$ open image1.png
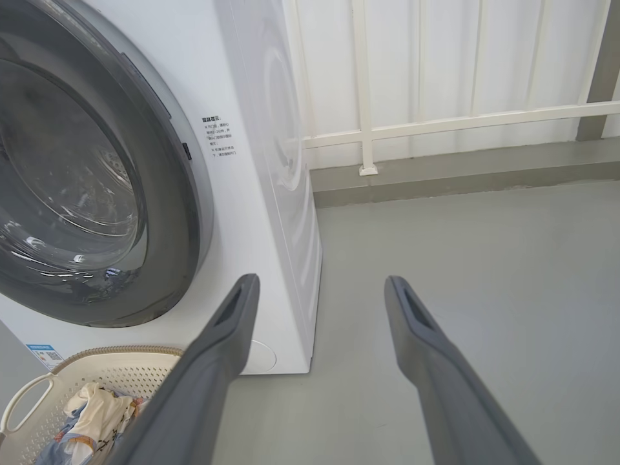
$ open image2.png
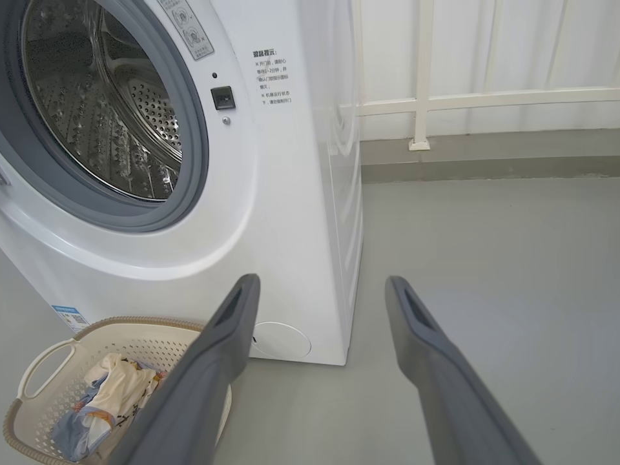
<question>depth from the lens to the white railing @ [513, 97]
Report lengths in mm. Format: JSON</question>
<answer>{"estimate_mm": 971}</answer>
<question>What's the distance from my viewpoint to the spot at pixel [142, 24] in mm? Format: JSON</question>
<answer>{"estimate_mm": 290}</answer>
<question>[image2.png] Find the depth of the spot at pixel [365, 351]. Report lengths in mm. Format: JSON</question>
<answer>{"estimate_mm": 561}</answer>
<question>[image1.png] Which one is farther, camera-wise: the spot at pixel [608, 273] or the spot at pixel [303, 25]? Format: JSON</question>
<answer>{"estimate": "spot at pixel [303, 25]"}</answer>
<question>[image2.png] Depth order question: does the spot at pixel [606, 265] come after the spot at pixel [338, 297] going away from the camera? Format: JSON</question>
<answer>{"estimate": true}</answer>
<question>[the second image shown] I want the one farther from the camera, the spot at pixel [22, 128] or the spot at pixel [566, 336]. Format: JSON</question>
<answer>{"estimate": "spot at pixel [566, 336]"}</answer>
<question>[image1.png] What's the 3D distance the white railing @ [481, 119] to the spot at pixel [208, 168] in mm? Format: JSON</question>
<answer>{"estimate_mm": 1062}</answer>
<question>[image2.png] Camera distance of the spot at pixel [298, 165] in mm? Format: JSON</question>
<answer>{"estimate_mm": 328}</answer>
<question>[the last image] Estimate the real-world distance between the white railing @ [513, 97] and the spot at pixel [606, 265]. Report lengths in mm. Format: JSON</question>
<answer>{"estimate_mm": 597}</answer>
